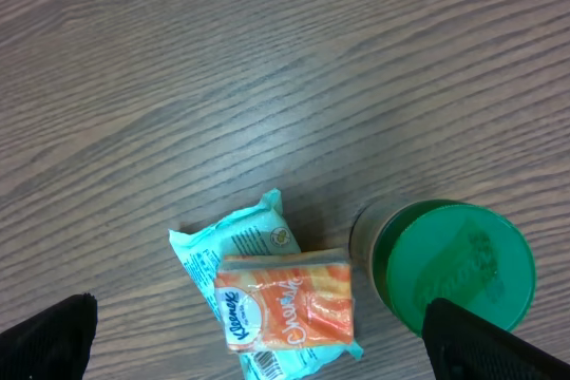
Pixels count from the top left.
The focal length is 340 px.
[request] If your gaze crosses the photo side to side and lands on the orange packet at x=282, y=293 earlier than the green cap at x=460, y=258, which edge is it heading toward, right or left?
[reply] right
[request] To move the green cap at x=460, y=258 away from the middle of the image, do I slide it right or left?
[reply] right
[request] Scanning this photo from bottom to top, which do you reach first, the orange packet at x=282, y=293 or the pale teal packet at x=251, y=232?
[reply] the orange packet
